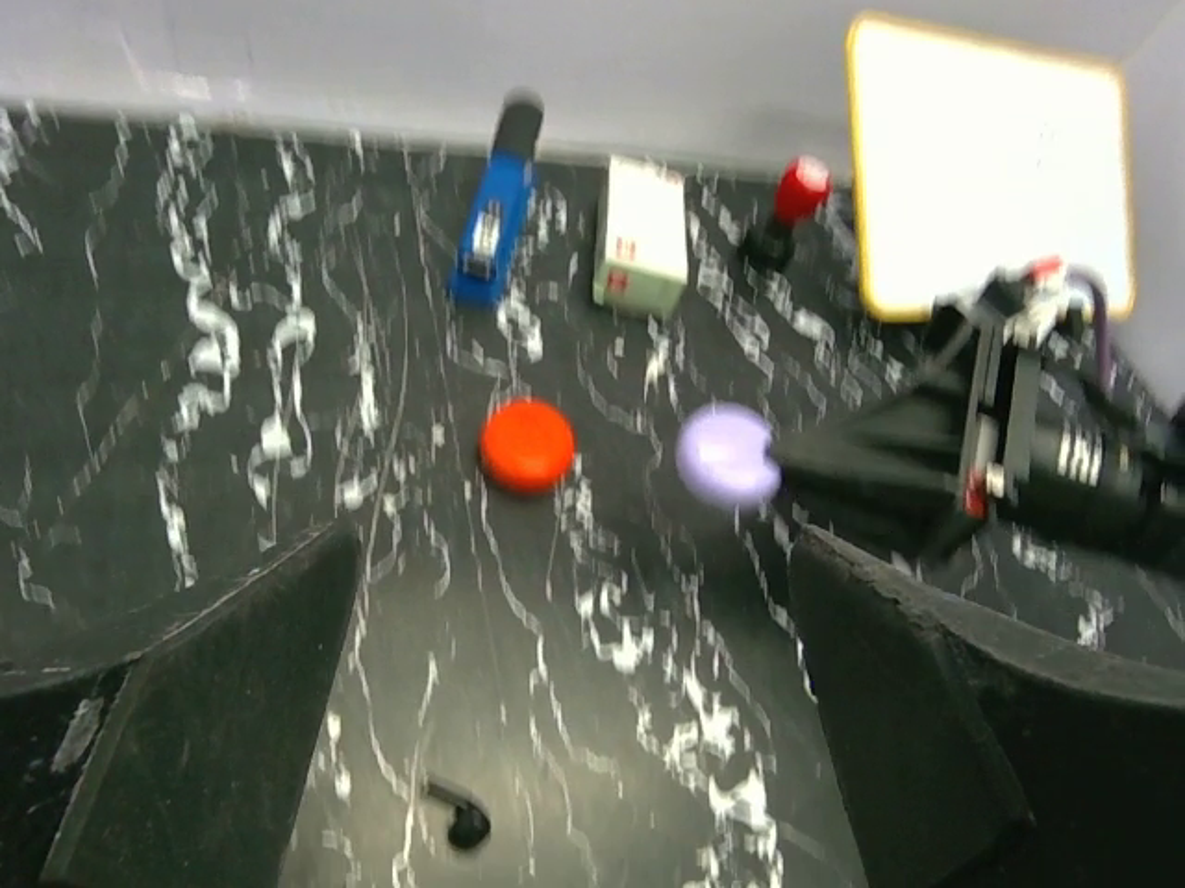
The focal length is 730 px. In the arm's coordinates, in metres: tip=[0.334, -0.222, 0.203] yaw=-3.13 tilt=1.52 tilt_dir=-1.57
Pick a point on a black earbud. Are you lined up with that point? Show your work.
Black earbud: at (471, 827)
Spot straight below the gripper: (442, 763)
Error right in the picture ≈ 0.013 m
Error up in the picture ≈ -0.024 m
Picture right, in the arm's axes = (cos(yaw), sin(yaw)) = (cos(-3.13), sin(-3.13)) = (-1.000, -0.012)
Picture up, in the arm's axes = (-sin(yaw), cos(yaw)) = (0.012, -1.000)
Move = error right × picture right + error up × picture up = 0.013 × (-1.000, -0.012) + (-0.024) × (0.012, -1.000) = (-0.013, 0.024) m
Target = tip + move = (0.334, -0.222) + (-0.013, 0.024) = (0.321, -0.198) m
Distance to move = √((-0.013)² + 0.024²) = 0.027 m
Lined up (within 0.02 m)? 0.027 ≥ 0.02, so no
